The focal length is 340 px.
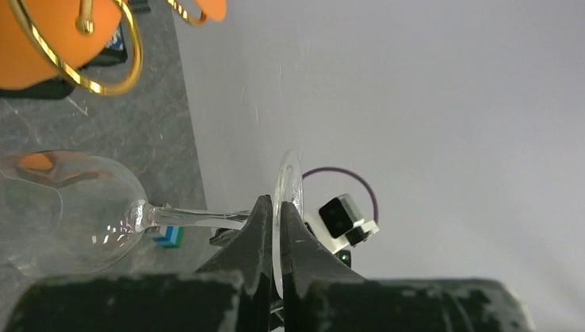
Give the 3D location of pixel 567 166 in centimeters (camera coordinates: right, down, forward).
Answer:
(59.8, 0.1, 75.0)

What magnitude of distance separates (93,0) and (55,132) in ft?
1.163

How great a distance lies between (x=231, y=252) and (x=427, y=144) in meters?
0.793

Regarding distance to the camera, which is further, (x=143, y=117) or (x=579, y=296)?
(x=579, y=296)

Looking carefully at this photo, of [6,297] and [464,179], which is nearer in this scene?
[6,297]

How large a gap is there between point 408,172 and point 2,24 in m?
0.775

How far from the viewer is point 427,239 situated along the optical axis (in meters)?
0.830

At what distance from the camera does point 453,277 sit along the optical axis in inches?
32.63

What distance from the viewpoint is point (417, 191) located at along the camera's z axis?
822mm

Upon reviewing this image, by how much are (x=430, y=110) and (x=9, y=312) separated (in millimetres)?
822

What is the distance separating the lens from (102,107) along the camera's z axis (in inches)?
22.57

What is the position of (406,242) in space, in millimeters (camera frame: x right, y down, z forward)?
(277, 186, 841)

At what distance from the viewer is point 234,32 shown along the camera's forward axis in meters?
0.867

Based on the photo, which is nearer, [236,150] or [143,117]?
[143,117]

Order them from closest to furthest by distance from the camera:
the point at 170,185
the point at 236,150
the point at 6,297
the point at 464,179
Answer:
1. the point at 6,297
2. the point at 170,185
3. the point at 464,179
4. the point at 236,150

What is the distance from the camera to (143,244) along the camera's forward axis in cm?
63.1

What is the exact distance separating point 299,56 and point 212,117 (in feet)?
0.900

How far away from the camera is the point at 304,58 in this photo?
841mm

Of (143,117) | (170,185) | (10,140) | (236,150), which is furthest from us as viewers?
(236,150)

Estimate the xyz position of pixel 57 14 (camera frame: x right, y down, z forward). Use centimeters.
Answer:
(-14.3, -9.2, 20.2)

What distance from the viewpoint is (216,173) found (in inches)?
35.66

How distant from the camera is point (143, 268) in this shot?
623 mm

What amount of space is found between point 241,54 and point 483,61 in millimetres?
567
